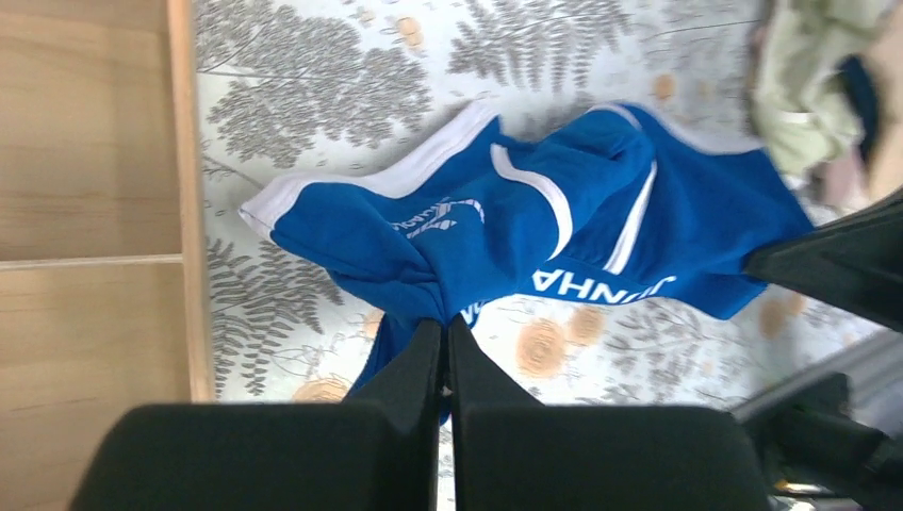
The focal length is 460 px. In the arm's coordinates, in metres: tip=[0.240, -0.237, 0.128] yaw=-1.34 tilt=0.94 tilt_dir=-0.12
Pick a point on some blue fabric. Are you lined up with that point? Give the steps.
Blue fabric: pixel (430, 250)
Going straight down, the gripper lands at: (356, 289)
Offset right in the picture ≈ 0.003 m
Offset up in the picture ≈ 0.022 m
Picture right, in the arm's axes = (cos(yaw), sin(yaw)) = (cos(-1.34), sin(-1.34)) = (0.229, -0.973)
Picture up, in the arm's axes = (-sin(yaw), cos(yaw)) = (0.973, 0.229)
Move = offset right · picture right + offset up · picture up = 0.003 · (0.229, -0.973) + 0.022 · (0.973, 0.229) = (0.022, 0.002) m
Goal = tip + move = (0.240, -0.237) + (0.022, 0.002) = (0.262, -0.235) m
Length of the move = √(0.022² + 0.002²) = 0.022 m
Lined up (within 0.02 m)? 0.022 ≥ 0.02, so no
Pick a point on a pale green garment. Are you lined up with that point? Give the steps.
Pale green garment: pixel (822, 31)
Going straight down, the gripper lands at: (356, 289)
Offset right in the picture ≈ 0.382 m
Offset up in the picture ≈ 0.209 m
Picture right, in the arm's axes = (cos(yaw), sin(yaw)) = (cos(-1.34), sin(-1.34)) = (0.229, -0.973)
Picture up, in the arm's axes = (-sin(yaw), cos(yaw)) = (0.973, 0.229)
Move = offset right · picture right + offset up · picture up = 0.382 · (0.229, -0.973) + 0.209 · (0.973, 0.229) = (0.291, -0.324) m
Goal = tip + move = (0.240, -0.237) + (0.291, -0.324) = (0.531, -0.561) m
Length of the move = √(0.291² + (-0.324)²) = 0.435 m
Lined up (within 0.02 m)? 0.435 ≥ 0.02, so no
